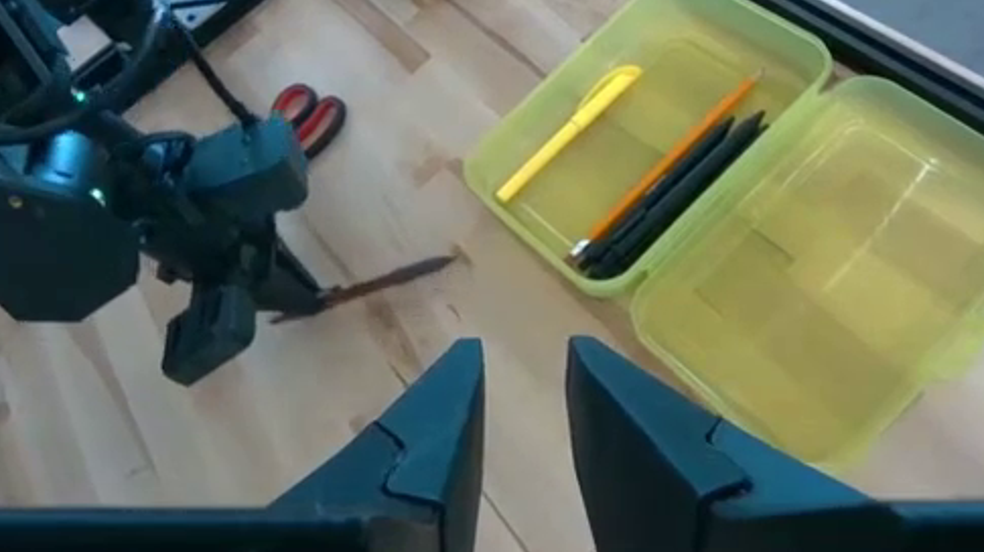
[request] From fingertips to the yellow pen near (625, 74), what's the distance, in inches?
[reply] I estimate 15.9in.
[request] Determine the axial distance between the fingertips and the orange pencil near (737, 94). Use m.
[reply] It's 0.358m.
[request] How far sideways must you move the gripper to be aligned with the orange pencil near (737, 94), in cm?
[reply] 16.5cm to the right.
